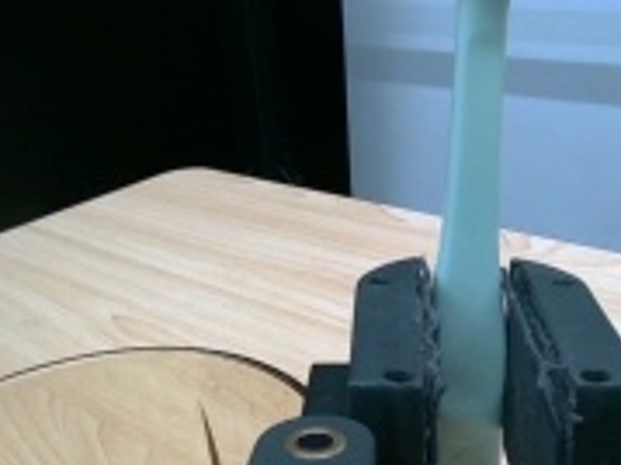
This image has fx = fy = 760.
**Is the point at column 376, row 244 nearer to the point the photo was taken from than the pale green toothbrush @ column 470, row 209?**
No

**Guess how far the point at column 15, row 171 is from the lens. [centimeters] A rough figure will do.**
It's about 138 centimeters away.

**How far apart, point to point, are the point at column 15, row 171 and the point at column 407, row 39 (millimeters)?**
~789 millimeters

